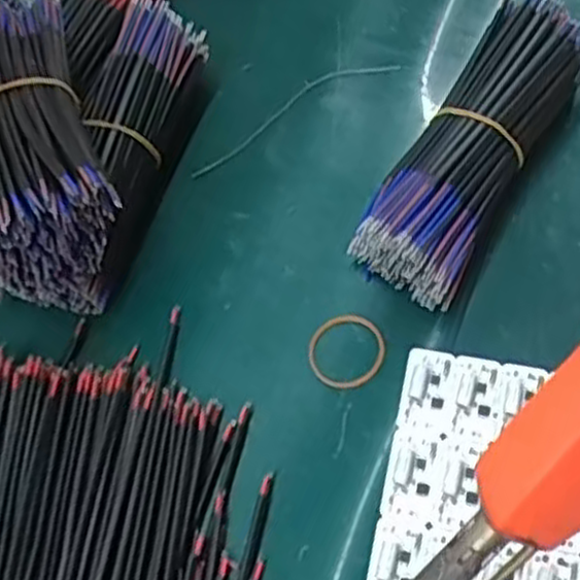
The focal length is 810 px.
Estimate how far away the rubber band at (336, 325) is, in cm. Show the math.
Edge pixels: (307, 352), (386, 352)
True size ≈ 3.4 cm
Size in the image = 386 − 307 = 79 px
Depth = focal length × true size / size in the image = 810 × 3.4 / 79 = 34.9 cm
